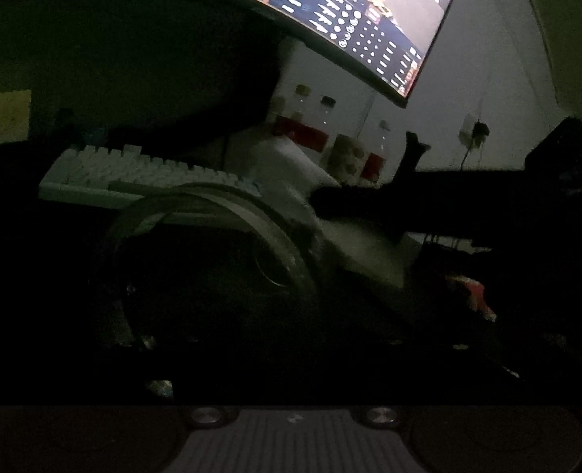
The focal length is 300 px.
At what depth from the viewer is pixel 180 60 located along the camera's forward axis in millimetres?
461

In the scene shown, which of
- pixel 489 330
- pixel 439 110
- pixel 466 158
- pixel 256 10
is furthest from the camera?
pixel 466 158

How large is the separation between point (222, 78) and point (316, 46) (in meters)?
0.25

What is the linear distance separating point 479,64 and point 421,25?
788 mm

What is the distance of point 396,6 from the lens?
0.34 m

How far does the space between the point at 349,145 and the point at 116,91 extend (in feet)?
1.53

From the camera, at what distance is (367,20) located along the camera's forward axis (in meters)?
0.34

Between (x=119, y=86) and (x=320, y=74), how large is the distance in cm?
43.8

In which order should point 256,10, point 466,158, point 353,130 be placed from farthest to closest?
1. point 466,158
2. point 353,130
3. point 256,10

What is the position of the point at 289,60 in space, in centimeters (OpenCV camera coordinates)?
(-0.5, -38.5, 57.4)

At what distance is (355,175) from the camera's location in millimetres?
609

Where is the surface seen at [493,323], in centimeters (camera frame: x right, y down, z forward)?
(31.4, 13.1, 37.2)

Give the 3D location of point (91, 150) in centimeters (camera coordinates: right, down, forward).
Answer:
(-25.2, -11.2, 30.5)

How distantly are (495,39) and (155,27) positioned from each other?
4.261 feet

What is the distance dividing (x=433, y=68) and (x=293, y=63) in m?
0.51

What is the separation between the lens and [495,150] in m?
1.13

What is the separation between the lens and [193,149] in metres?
0.55

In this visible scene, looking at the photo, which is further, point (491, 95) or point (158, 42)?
point (491, 95)

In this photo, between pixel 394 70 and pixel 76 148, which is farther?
pixel 394 70

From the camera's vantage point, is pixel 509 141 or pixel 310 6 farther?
pixel 509 141

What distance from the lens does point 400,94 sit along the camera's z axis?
0.44m

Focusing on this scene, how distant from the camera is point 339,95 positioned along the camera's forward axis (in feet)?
2.21

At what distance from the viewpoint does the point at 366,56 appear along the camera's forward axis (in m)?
0.37
